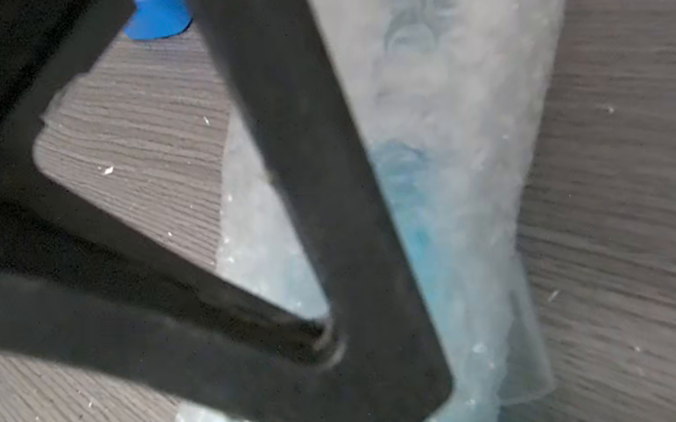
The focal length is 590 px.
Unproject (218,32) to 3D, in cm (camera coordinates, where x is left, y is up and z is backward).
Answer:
(1.0, 1.3, -4.7)

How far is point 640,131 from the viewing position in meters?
0.15

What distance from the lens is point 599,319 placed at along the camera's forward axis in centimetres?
13.9

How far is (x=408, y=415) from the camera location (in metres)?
0.07

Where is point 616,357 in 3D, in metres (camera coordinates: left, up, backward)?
(-0.062, -0.031, -0.134)

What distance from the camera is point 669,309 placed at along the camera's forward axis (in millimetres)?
132

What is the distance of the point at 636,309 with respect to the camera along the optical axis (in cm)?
13.6

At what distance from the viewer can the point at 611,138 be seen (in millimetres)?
155

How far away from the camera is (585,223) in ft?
0.49

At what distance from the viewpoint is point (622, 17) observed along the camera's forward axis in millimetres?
166

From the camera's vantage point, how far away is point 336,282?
0.191ft

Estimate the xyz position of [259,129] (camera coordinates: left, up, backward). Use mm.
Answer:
(7, 6, -51)
